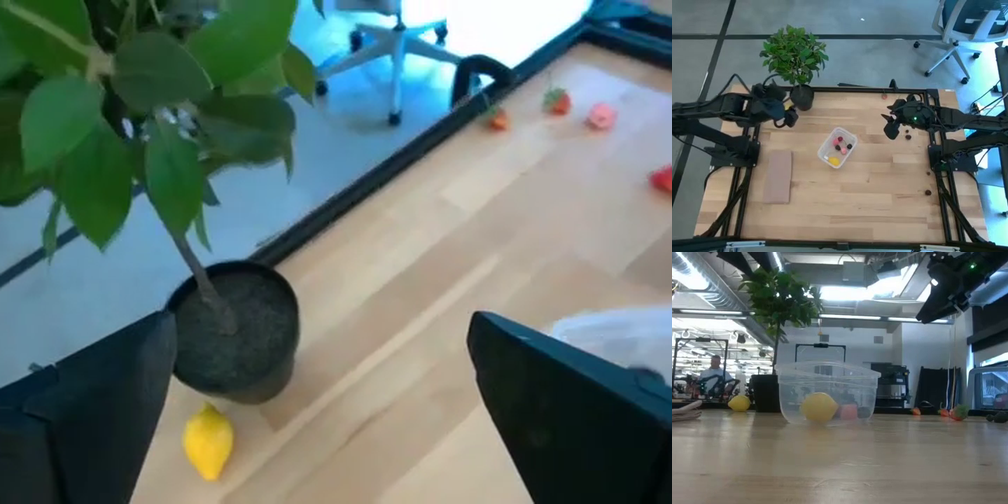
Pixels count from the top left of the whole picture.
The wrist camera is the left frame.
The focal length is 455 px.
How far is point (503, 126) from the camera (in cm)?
57.8
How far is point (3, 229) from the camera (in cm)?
207.8
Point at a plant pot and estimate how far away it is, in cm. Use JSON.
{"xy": [241, 335], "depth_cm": 38.9}
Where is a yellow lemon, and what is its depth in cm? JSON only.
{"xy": [207, 443], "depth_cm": 40.0}
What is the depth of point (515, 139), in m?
0.566
